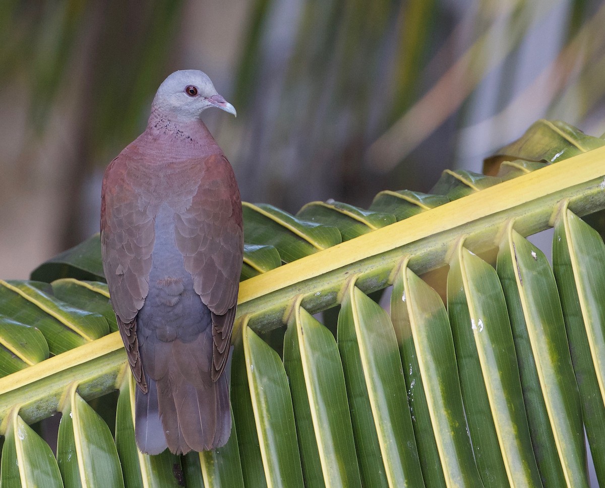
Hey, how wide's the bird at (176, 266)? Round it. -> 0.09 m.
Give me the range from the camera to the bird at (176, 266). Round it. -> 0.62 m.
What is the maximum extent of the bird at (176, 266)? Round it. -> 0.27 m.
